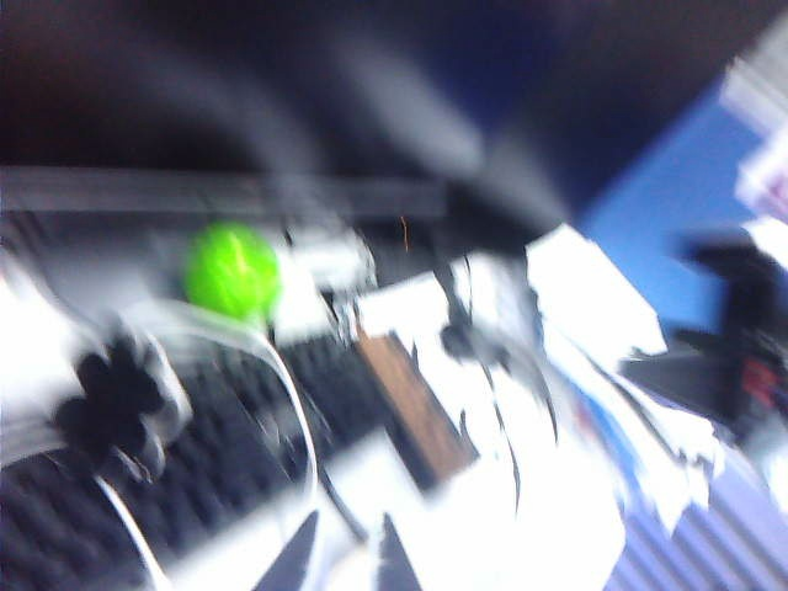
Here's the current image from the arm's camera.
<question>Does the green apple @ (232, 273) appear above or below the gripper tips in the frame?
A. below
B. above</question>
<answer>B</answer>
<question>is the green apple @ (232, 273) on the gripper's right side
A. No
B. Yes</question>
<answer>A</answer>
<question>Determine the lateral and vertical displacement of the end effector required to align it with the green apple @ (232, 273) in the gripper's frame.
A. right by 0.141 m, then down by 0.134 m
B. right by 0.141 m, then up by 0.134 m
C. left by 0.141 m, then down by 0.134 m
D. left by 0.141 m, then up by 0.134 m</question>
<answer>C</answer>
